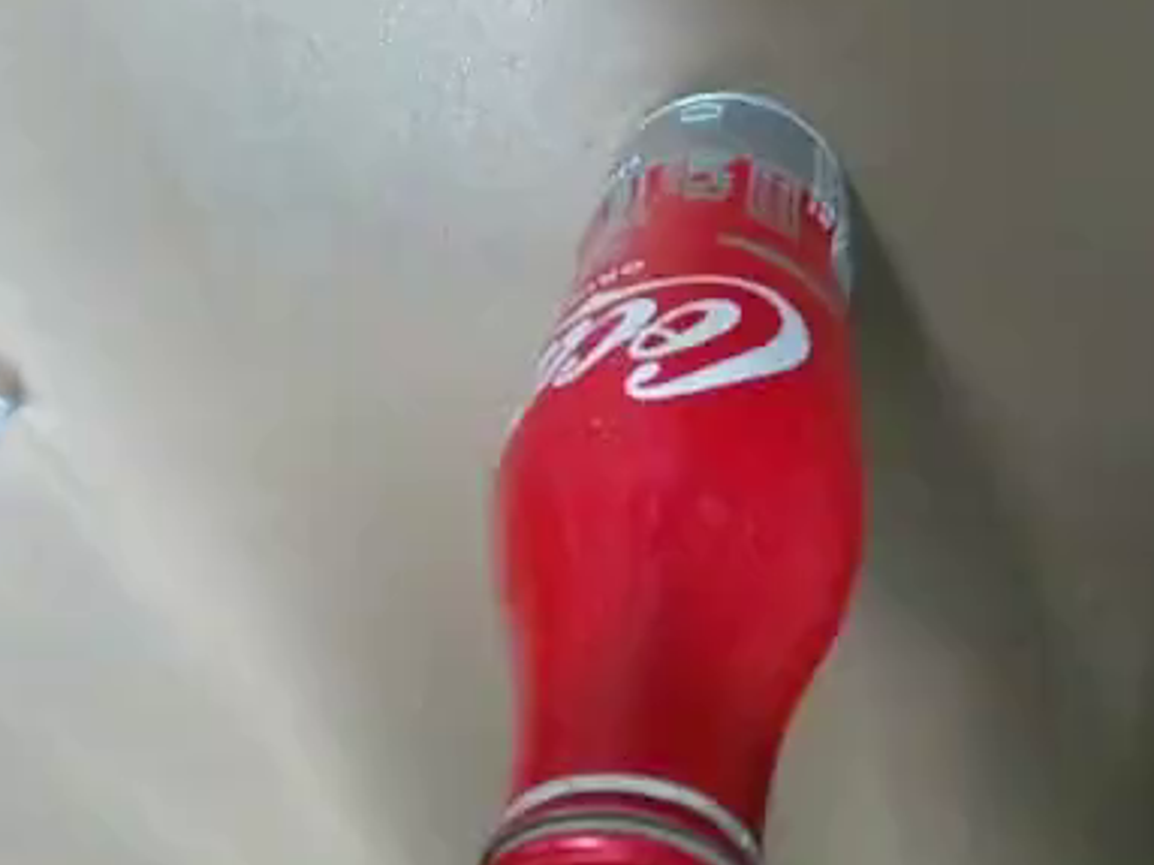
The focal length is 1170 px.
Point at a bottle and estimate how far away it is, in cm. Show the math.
Location: (679, 486)
Opposite edges: (504, 593), (837, 620)
Apparent size = √((837 − 504)² + (620 − 593)²) = 334 px
Actual size ≈ 4.1 cm
Distance = focal length × actual size / apparent size = 1170 × 4.1 / 334 = 14.4 cm
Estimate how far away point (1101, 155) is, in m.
0.23
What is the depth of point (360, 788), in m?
0.38
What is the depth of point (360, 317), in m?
0.27
